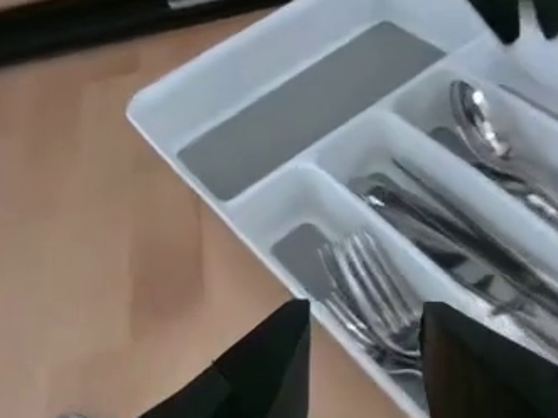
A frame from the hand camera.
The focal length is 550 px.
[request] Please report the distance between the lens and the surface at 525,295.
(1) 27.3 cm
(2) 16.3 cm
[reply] 1
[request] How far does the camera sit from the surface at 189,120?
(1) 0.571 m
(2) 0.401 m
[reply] 2
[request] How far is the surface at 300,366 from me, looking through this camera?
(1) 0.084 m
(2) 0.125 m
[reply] 1
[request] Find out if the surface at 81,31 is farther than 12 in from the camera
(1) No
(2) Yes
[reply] 2
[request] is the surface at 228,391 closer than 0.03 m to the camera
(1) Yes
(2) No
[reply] 2
